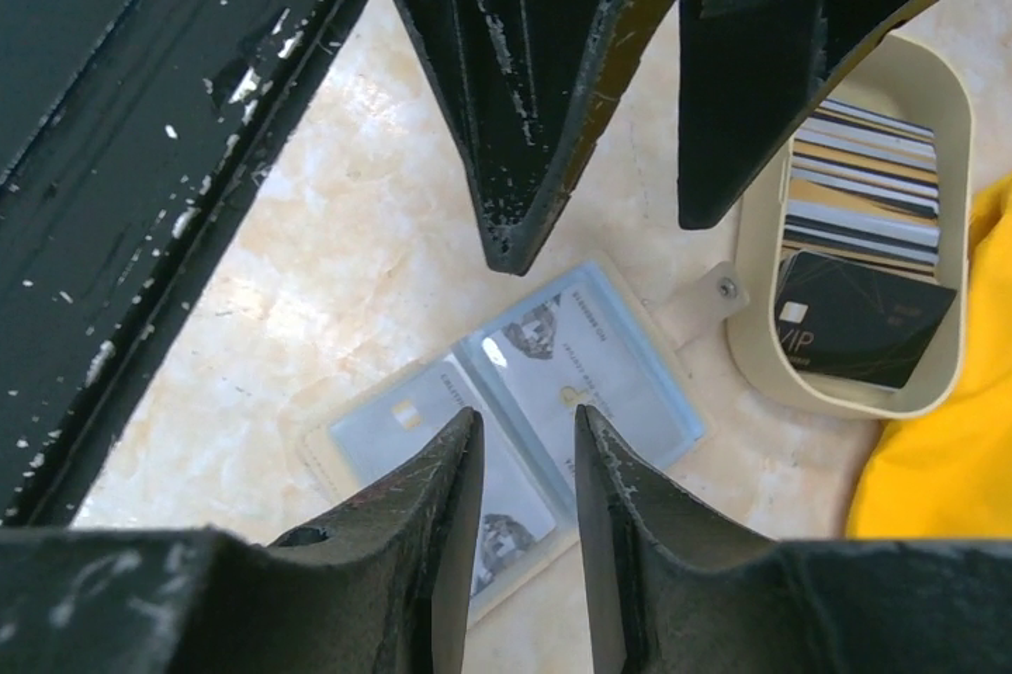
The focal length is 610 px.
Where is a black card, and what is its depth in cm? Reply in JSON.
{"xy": [860, 315], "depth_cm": 27.4}
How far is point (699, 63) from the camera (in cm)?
19.5
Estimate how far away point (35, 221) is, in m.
0.234
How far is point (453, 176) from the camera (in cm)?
27.9
